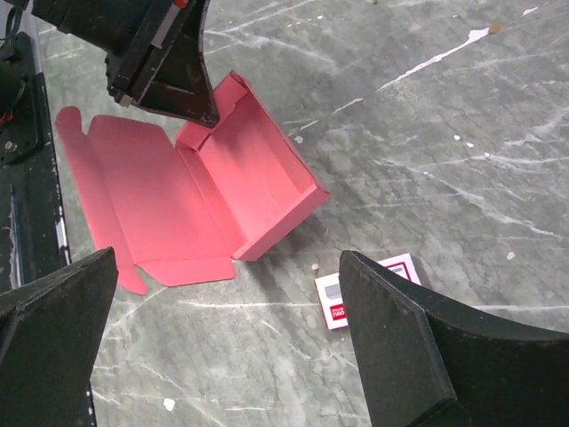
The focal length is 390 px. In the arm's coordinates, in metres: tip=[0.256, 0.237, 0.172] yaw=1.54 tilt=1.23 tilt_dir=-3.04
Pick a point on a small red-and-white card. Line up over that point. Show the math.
Small red-and-white card: at (325, 293)
Where the gripper would land: (311, 303)
Offset right in the picture ≈ 0.013 m
Offset up in the picture ≈ 0.005 m
Picture right, in the arm's axes = (cos(yaw), sin(yaw)) = (cos(1.54), sin(1.54)) = (0.031, 1.000)
Picture up, in the arm's axes = (-sin(yaw), cos(yaw)) = (-1.000, 0.031)
Move = offset right × picture right + offset up × picture up = 0.013 × (0.031, 1.000) + 0.005 × (-1.000, 0.031) = (-0.005, 0.013) m
Goal = tip + move = (0.256, 0.237) + (-0.005, 0.013) = (0.251, 0.250) m
Length of the move = √((-0.005)² + 0.013²) = 0.014 m
Lined up already (within 0.02 m)? 0.014 < 0.02, so yes
